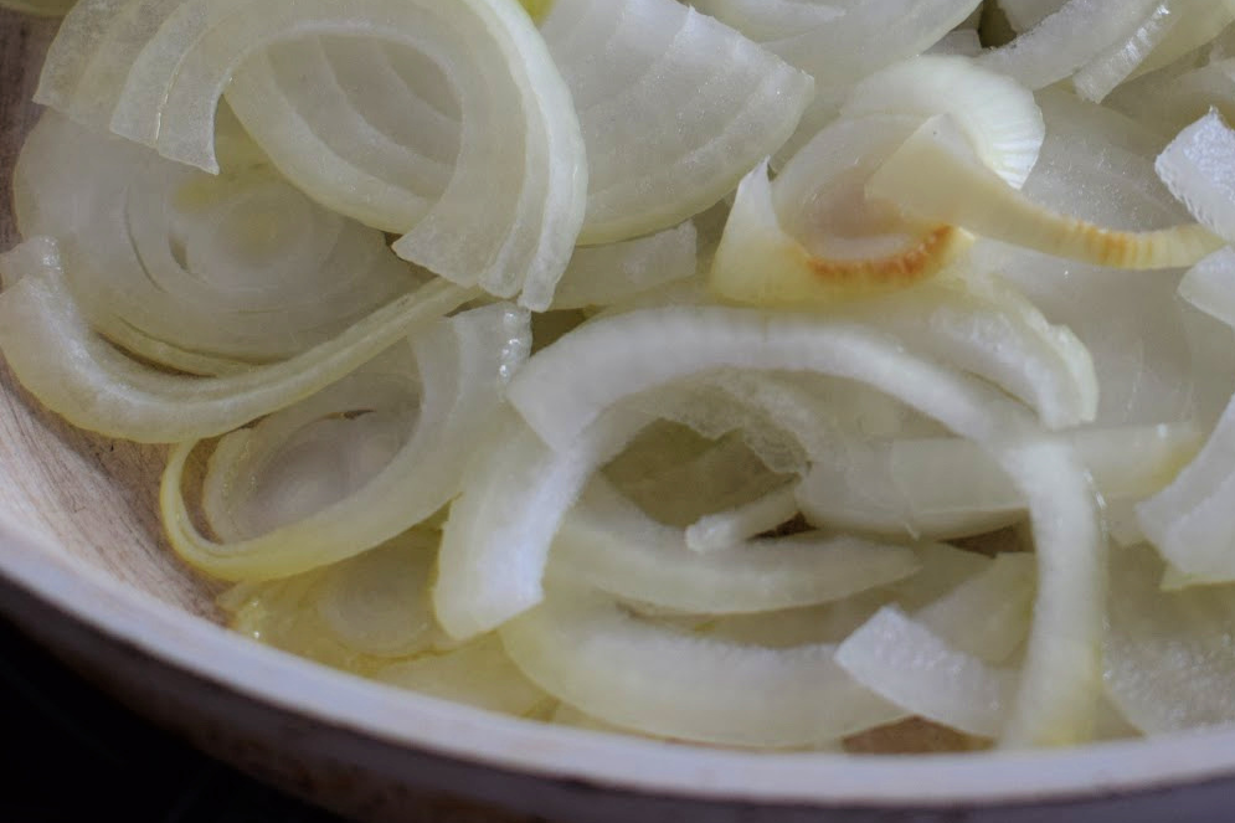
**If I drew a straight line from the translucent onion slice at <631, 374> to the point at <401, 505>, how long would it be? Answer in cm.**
Roughly 3.0 centimetres

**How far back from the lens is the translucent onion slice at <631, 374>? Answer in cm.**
Roughly 36.1 centimetres

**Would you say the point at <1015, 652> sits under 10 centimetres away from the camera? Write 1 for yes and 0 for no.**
0

